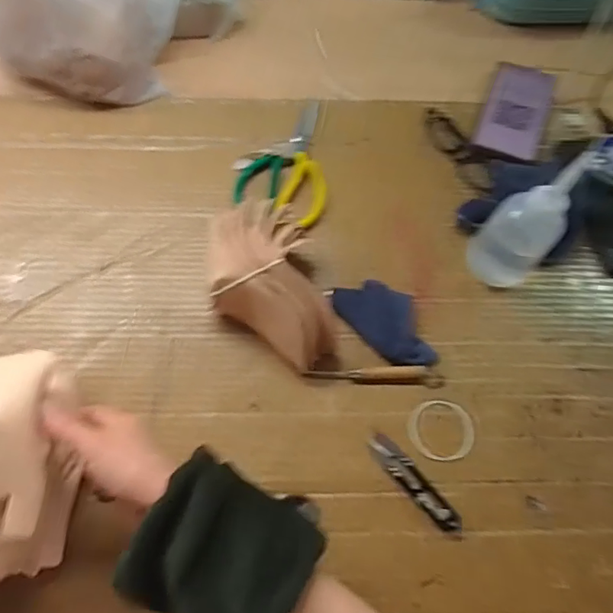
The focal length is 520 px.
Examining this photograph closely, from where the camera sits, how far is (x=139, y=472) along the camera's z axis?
1.146 feet

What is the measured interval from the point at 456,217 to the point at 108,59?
0.43m

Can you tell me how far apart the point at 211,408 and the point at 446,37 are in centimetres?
62.2

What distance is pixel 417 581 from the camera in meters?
0.46

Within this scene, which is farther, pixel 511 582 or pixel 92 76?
pixel 92 76

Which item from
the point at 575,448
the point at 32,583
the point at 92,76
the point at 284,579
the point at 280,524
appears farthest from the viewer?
the point at 92,76

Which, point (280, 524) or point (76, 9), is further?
point (76, 9)

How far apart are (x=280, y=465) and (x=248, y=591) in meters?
0.17

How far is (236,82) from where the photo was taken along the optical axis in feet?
2.37

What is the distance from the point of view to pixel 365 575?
46.0cm

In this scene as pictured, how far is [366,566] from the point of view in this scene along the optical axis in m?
0.46

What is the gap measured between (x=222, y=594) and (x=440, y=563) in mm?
217

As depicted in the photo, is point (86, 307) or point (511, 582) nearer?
point (511, 582)

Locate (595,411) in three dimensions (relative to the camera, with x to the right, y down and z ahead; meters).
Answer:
(0.269, 0.098, 0.522)

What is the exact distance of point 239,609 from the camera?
311mm

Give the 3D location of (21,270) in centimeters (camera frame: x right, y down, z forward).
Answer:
(-29.9, -3.8, 52.4)

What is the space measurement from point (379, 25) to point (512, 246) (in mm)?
436

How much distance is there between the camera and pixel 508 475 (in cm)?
49.9

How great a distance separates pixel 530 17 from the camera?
0.69 m

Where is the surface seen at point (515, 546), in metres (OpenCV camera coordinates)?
(0.170, 0.195, 0.457)

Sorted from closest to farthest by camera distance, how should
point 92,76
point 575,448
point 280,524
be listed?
point 280,524, point 575,448, point 92,76

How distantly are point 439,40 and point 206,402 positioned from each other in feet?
2.02

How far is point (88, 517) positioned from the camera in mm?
423
